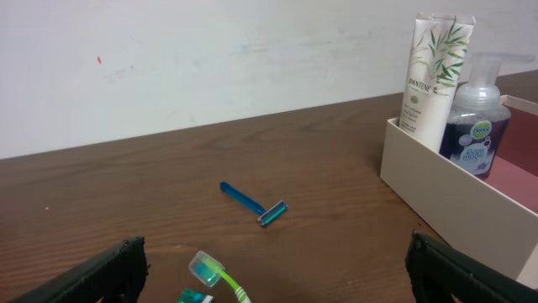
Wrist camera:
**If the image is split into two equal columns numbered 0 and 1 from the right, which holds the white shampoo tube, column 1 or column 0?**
column 0

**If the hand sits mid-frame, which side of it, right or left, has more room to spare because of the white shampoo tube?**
left

